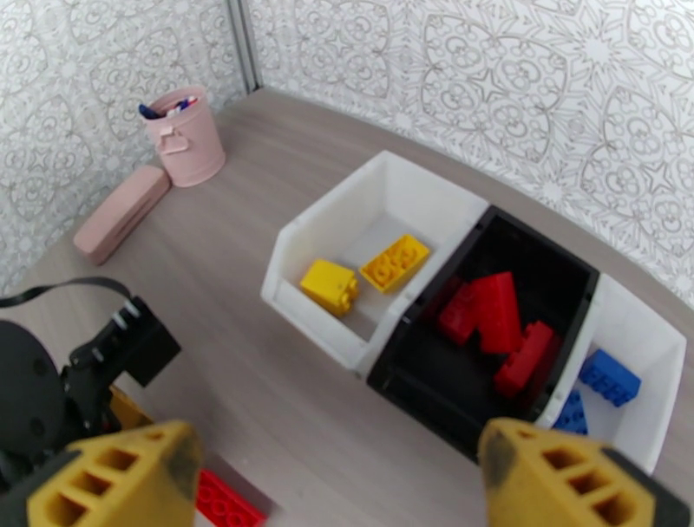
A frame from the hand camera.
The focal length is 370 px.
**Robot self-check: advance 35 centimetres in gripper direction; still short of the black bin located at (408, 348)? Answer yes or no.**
no

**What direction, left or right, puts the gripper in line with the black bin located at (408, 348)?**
right

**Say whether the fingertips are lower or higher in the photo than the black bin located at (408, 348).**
lower

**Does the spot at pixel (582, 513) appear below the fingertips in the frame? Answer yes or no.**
yes

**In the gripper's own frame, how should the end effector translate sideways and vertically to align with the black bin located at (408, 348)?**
right: 4.8 centimetres, down: 9.5 centimetres

